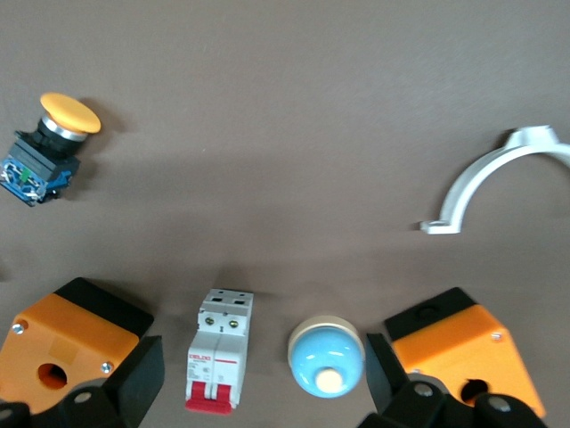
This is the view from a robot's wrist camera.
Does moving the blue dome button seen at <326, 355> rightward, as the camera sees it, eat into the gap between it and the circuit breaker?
No.
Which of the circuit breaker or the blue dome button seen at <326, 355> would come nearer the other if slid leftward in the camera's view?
The blue dome button.
